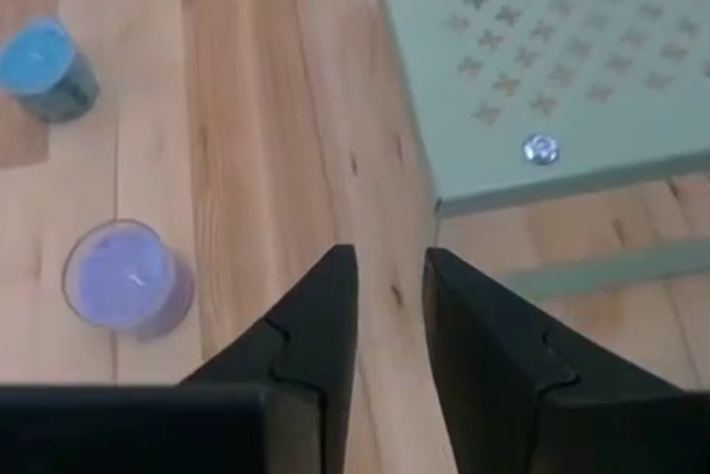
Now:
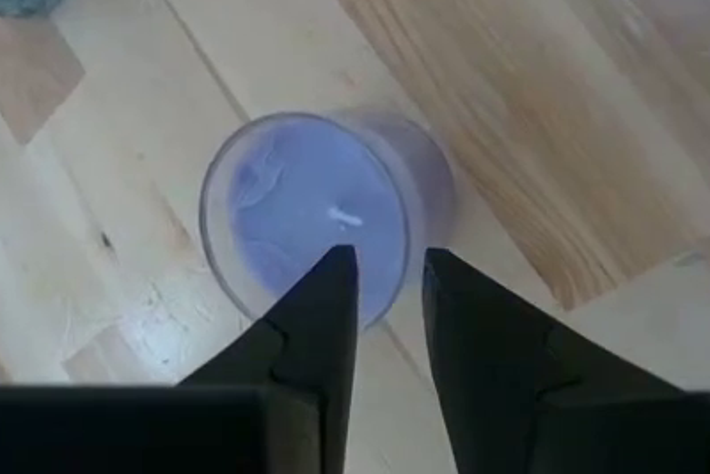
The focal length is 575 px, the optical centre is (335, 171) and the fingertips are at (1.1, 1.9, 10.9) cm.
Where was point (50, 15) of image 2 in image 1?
[50, 124]
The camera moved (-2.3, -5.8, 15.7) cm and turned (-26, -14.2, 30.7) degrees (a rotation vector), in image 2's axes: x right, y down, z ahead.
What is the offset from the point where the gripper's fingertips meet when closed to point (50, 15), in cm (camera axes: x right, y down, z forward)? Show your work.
In image 1: (50, 124)
Lens distortion: small
Corrected for the turn = (50, 124) rotated by (26, 14.2, -30.7) degrees = (138, -13)
Shift in x = 138 - 50 = 88 px
Pixels from centre = 138 - 335 = -197 px
Depth = (focal length * move right - pixels from centre * move ahead) / shift = (575 * (-2.3) - (-197) * 15.7) / 88 = (-1322.5 - (-3092.9)) / 88 = 1770.4 / 88 = 20.1 cm
Right of the camera = (x - centre x) * depth / focal length = (50 - 335) * 20.1 / 575 = -10.0 cm
Down from the camera = (y - centre y) * depth / focal length = (15 - 171) * 20.1 / 575 = -5.5 cm
From the fingertips = (right, down, depth) - fingertips = (-10.0, -5.5, 20.1) - (1.1, 1.9, 10.9) = (-11.1, -7.4, 9.2) cm
Is that point where the fingertips would close? no
